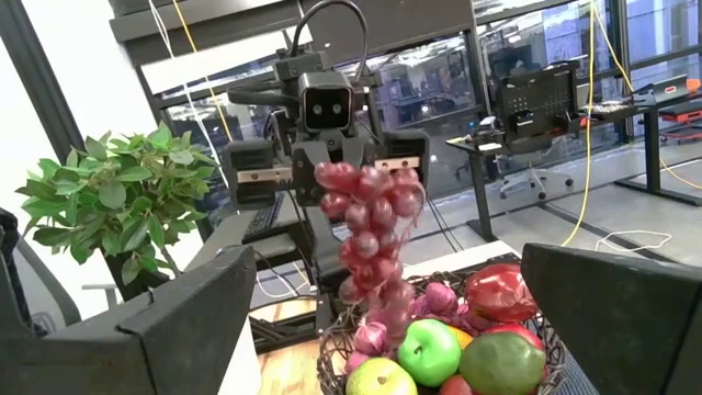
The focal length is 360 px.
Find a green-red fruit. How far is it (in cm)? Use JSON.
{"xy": [502, 362], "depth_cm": 34.3}
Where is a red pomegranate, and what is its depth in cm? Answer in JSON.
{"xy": [498, 288], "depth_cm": 44.3}
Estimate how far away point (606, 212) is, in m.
2.72
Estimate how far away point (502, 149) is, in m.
2.28
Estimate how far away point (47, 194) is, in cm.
38.6
